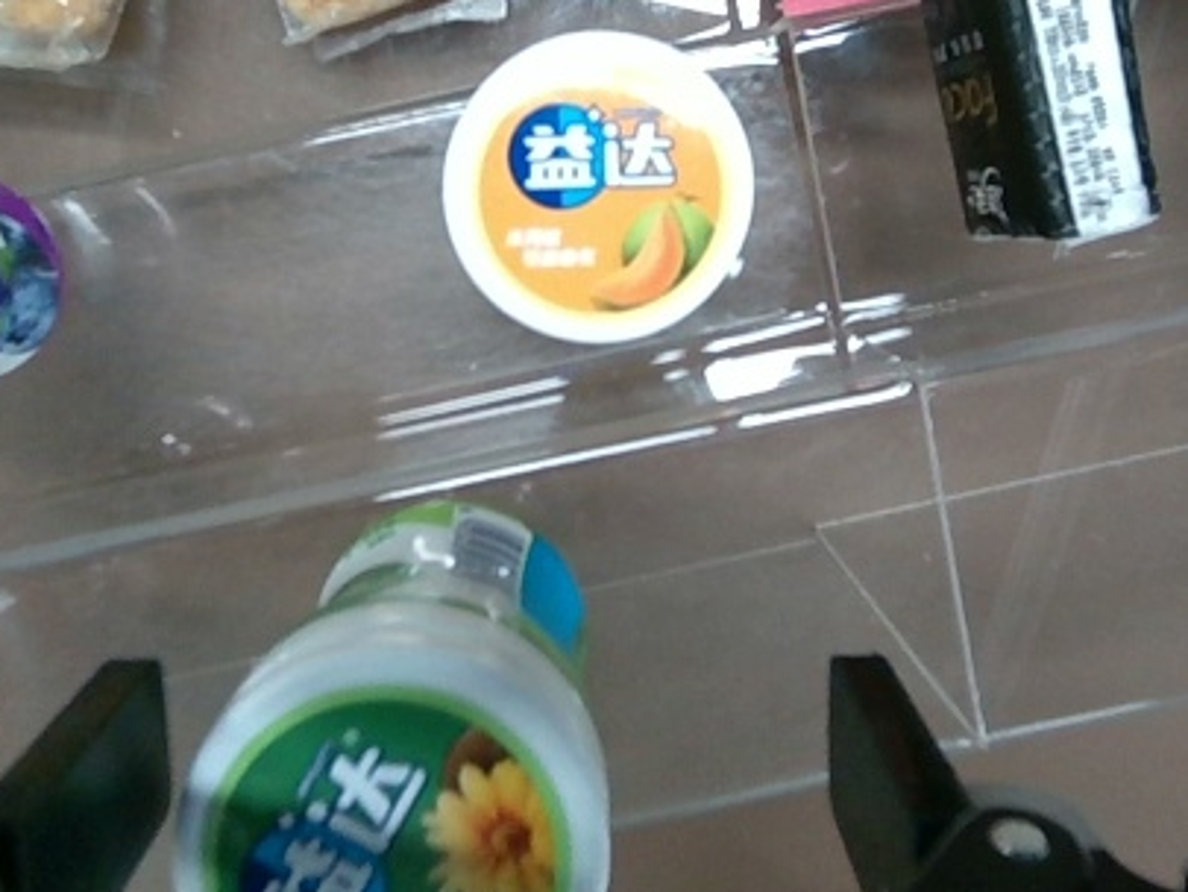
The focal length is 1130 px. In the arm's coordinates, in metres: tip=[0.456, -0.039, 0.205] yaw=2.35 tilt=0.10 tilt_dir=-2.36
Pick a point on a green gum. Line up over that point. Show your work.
Green gum: pixel (400, 799)
Where the gripper would land: (508, 668)
Offset right in the picture ≈ -0.013 m
Offset up in the picture ≈ -0.010 m
Picture right, in the arm's axes = (cos(yaw), sin(yaw)) = (cos(2.35), sin(2.35)) = (-0.703, 0.711)
Picture up, in the arm's axes = (-sin(yaw), cos(yaw)) = (-0.711, -0.703)
Move = offset right · picture right + offset up · picture up = -0.013 · (-0.703, 0.711) + (-0.010) · (-0.711, -0.703) = (0.016, -0.002) m
New position = tip + move = (0.456, -0.039) + (0.016, -0.002) = (0.472, -0.041) m
Length of the move = √(0.016² + (-0.002)²) = 0.016 m
Lined up before moving (within 0.02 m)? 0.016 < 0.02, so yes
